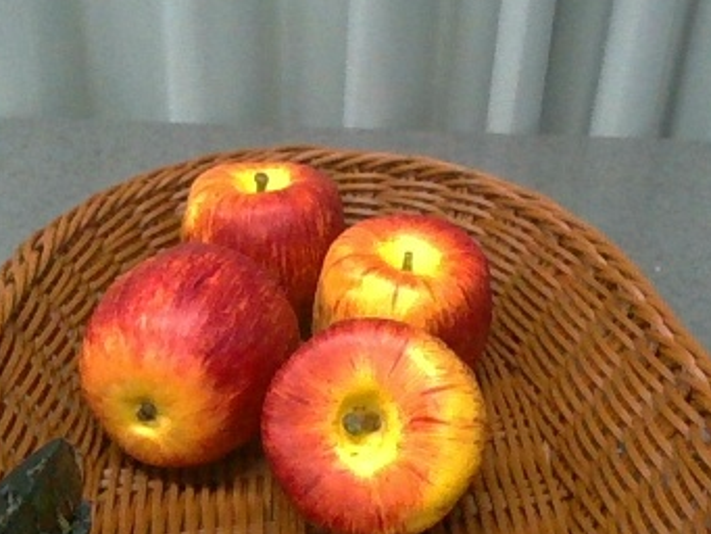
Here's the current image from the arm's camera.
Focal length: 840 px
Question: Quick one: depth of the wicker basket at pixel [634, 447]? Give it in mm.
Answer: 271 mm

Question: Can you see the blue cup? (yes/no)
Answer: No

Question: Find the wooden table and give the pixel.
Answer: Not in this picture

